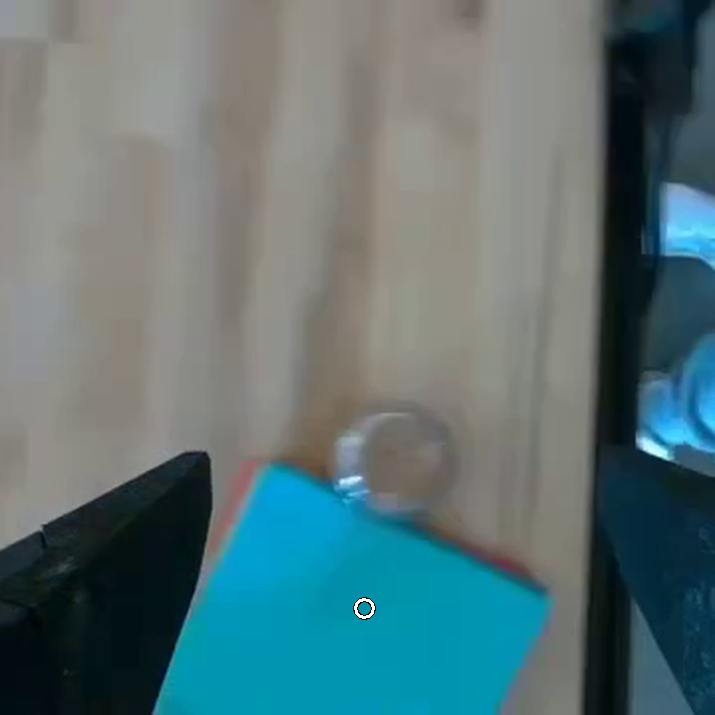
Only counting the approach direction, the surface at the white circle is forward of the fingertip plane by 11.2 centimeters.
